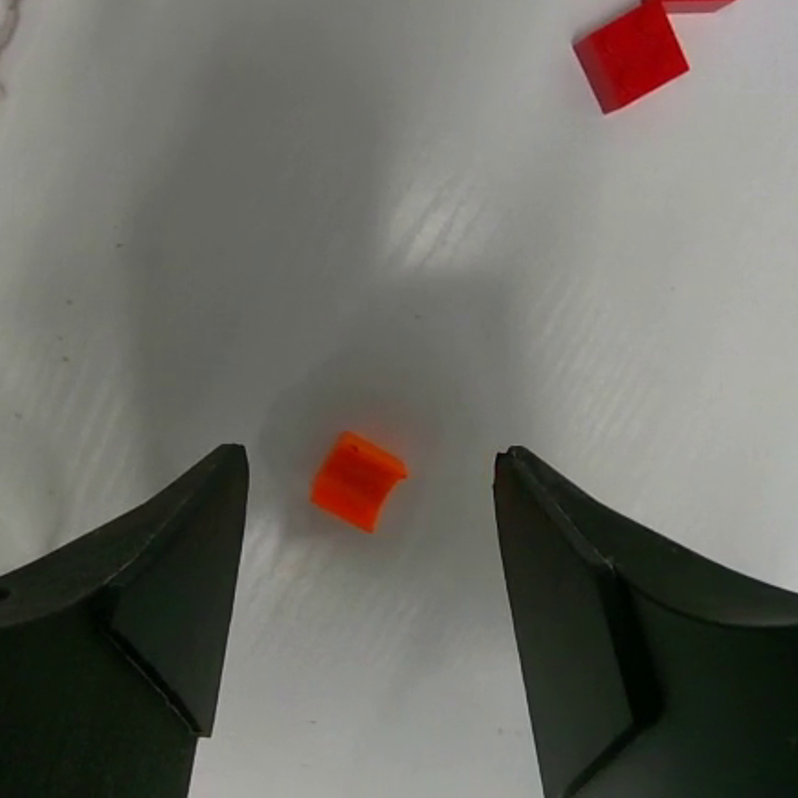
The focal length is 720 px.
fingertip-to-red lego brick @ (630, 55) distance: 98 millimetres
